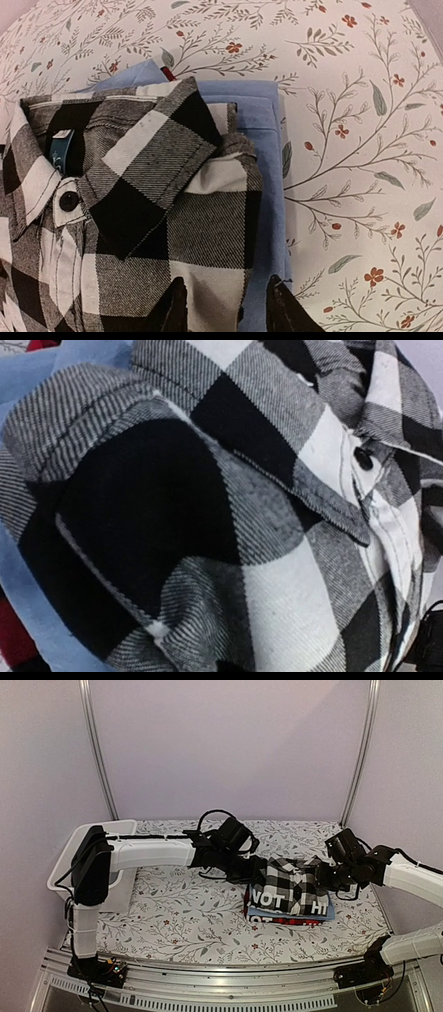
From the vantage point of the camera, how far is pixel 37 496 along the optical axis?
6.5 cm

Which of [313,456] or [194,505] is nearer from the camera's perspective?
[194,505]

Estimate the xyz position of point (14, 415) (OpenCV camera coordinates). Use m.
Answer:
(-0.047, -0.021, 0.066)

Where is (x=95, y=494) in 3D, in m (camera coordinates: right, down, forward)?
(-0.025, -0.002, 0.065)

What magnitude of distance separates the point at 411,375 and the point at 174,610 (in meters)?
0.173

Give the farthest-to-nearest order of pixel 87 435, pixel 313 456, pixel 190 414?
pixel 313 456, pixel 190 414, pixel 87 435

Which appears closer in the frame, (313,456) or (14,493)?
(14,493)

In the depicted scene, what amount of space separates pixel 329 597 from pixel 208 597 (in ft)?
0.146

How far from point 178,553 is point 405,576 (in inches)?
4.68

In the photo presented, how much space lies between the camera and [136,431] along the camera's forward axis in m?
0.067

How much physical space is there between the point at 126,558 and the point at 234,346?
7.2 centimetres

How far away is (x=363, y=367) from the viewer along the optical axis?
16.9cm

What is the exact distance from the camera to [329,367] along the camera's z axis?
0.156 m

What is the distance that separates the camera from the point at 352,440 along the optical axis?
14.1 cm

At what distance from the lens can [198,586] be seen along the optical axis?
0.250 feet

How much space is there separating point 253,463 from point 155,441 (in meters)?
0.040

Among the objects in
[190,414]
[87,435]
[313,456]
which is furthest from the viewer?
[313,456]

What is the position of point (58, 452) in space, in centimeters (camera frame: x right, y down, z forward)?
(-3.4, -1.1, 6.3)

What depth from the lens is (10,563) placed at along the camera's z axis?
0.114m

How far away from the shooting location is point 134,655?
0.238 feet

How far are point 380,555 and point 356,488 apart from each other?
31 millimetres

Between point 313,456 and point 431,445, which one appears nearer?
point 313,456

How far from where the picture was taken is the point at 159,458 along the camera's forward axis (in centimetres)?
6.9
